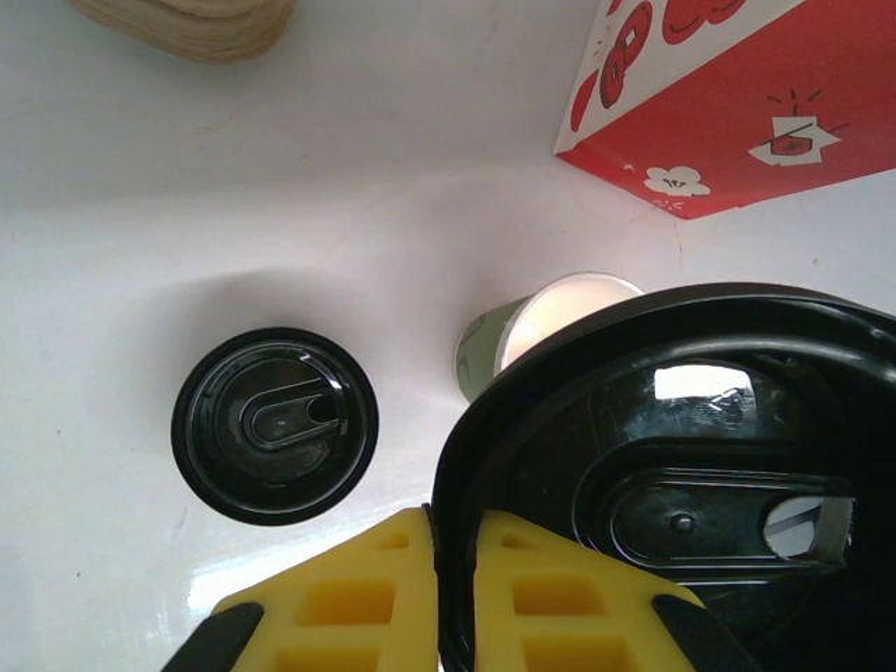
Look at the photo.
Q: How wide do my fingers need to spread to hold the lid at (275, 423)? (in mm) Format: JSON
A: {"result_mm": 89}
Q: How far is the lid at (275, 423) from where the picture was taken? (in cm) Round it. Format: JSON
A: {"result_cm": 26}
